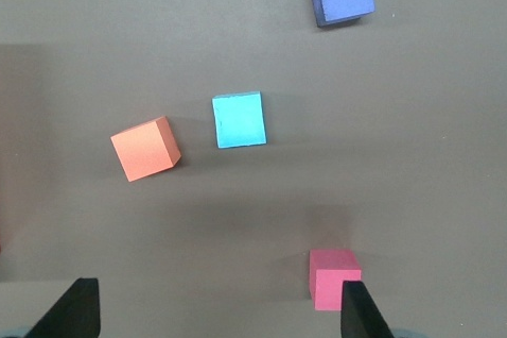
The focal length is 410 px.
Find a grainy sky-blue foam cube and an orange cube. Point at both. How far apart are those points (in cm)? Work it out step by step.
Grainy sky-blue foam cube: at (239, 114), depth ≈ 49.1 cm
Orange cube: at (146, 148), depth ≈ 49.6 cm
Gap across the image ≈ 11.9 cm
Depth gap = 49.6 - 49.1 = 0.5 cm
Distance = √(gap across the image² + depth gap²) = √(11.9² + 0.5²) = 11.9 cm
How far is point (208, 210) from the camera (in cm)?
57.6
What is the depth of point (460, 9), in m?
0.529
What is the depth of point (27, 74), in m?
0.544
